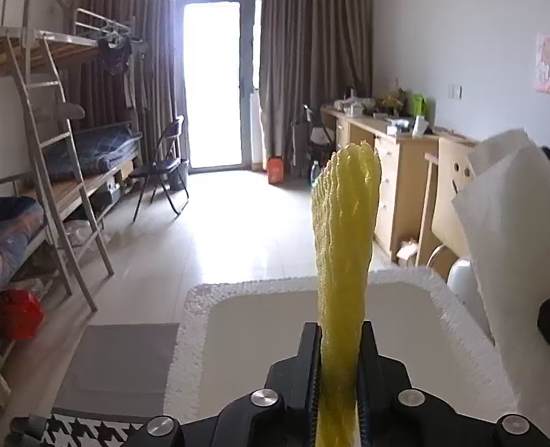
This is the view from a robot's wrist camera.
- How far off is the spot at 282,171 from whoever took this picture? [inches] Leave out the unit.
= 131.6
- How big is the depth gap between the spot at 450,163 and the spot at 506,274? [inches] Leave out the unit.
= 40.6
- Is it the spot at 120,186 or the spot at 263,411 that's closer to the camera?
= spot at 263,411
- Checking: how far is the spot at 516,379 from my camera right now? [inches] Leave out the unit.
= 3.4
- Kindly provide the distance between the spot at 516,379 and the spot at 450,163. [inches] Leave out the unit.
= 47.7
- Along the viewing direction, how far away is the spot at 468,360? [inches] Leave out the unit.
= 5.8
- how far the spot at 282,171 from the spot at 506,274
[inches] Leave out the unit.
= 129.7
